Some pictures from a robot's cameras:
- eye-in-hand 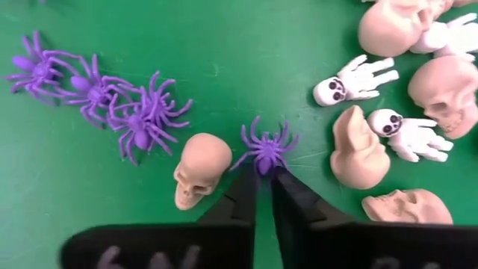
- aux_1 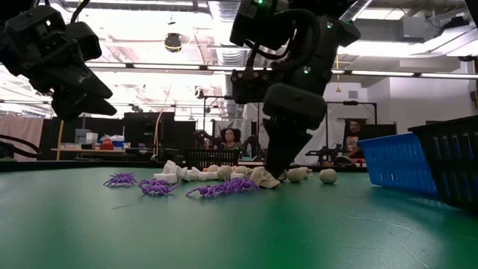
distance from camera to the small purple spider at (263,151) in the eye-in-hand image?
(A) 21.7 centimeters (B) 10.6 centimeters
(B) 10.6 centimeters

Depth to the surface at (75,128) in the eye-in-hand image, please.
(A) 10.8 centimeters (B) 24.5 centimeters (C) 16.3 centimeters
(A) 10.8 centimeters

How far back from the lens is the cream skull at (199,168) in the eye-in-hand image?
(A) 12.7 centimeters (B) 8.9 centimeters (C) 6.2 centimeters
(B) 8.9 centimeters

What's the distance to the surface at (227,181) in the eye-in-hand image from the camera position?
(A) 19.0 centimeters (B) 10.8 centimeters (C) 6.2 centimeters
(B) 10.8 centimeters

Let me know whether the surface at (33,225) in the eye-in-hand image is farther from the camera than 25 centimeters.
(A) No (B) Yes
(A) No

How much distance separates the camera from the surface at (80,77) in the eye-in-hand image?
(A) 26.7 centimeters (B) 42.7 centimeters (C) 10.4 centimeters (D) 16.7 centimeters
(C) 10.4 centimeters

